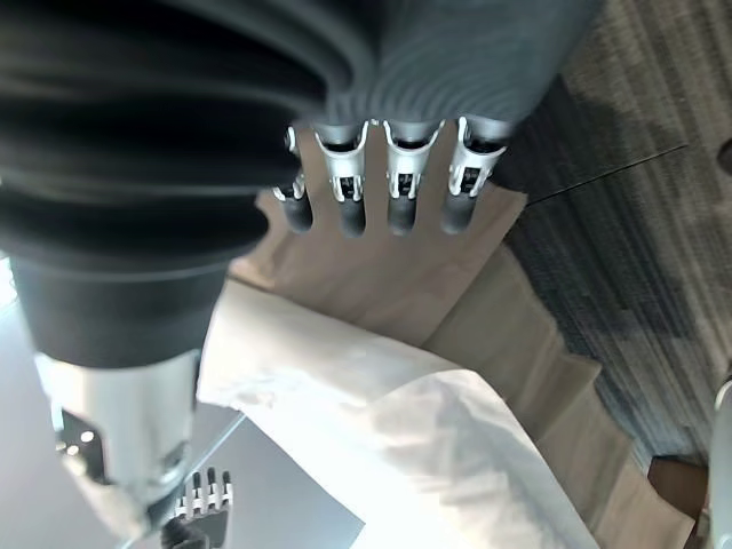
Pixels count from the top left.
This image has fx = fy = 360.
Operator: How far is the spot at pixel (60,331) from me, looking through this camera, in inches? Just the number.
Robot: 2.6
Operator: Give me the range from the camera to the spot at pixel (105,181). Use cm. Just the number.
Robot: 5.3
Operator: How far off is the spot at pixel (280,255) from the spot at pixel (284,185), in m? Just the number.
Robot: 0.291
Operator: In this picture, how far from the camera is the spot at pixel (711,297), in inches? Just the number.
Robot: 24.1
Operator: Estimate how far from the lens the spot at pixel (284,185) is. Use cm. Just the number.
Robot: 7.3
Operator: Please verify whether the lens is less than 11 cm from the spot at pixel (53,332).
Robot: Yep.
